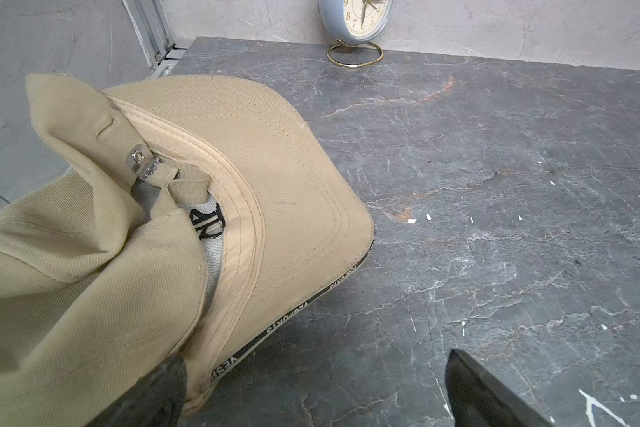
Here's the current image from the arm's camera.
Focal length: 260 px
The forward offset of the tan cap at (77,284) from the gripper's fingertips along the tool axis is 3.7 cm.
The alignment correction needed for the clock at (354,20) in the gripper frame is 4.8 cm to the right and 14.7 cm up.
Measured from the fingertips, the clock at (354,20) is 34.3 cm away.
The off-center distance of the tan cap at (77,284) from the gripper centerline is 11.1 cm to the left.
